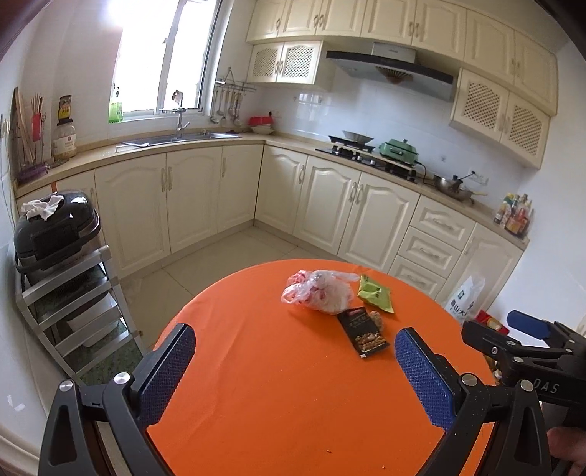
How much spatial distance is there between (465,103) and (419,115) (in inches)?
19.89

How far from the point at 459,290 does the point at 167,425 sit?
1.58 metres

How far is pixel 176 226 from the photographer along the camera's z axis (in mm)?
1511

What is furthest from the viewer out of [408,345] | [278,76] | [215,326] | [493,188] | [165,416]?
[278,76]

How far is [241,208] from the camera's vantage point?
80.99 inches

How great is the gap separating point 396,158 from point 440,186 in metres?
0.38

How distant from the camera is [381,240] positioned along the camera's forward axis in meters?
1.70

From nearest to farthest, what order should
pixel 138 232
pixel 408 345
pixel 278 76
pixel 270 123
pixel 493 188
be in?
pixel 408 345 → pixel 138 232 → pixel 493 188 → pixel 278 76 → pixel 270 123

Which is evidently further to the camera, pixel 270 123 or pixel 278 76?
pixel 270 123

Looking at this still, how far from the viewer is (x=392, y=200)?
155.7 cm

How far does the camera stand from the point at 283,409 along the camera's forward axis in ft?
0.71

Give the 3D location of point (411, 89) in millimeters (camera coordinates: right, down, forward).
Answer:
(1022, -1334, 1627)

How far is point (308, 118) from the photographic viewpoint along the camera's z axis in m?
2.24

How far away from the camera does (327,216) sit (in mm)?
1886

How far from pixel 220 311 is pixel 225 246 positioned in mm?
1537

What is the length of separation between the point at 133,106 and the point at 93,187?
936mm

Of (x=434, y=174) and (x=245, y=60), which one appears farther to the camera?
(x=245, y=60)

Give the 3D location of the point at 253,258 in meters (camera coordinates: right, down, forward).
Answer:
(-0.288, 0.147, 1.730)

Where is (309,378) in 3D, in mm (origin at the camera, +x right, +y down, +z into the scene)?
(20, 172, 258)

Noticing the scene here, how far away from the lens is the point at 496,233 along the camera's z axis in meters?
1.17

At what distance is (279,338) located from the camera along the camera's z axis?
12.20 inches

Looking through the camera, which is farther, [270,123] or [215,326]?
[270,123]

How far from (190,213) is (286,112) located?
1.54m
